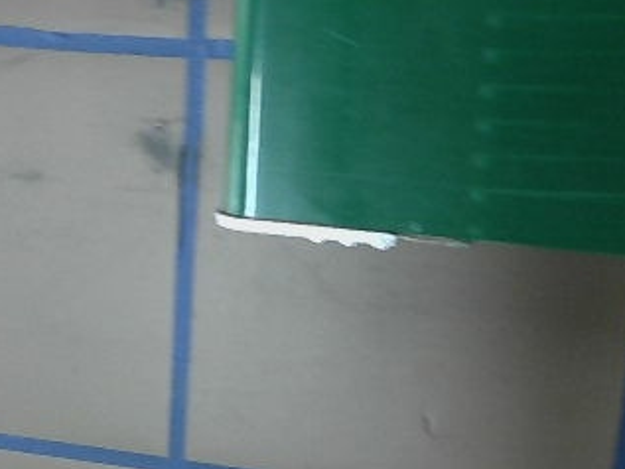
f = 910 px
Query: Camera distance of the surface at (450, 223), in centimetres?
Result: 41.2
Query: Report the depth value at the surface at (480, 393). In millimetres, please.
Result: 506
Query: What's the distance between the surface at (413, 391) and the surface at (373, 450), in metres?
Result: 0.042
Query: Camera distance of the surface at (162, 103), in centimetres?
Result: 47.8
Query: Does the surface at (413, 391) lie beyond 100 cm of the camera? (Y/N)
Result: N
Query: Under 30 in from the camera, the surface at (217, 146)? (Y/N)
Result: Y
